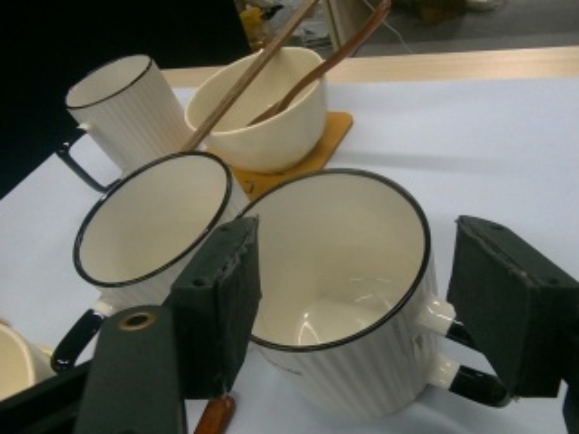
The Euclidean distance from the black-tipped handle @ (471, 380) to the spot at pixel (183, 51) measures 144.5 cm.
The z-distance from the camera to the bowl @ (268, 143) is 29.3 cm.
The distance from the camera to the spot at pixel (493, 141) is 28.7 cm.
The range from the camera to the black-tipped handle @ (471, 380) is 16.6 cm.
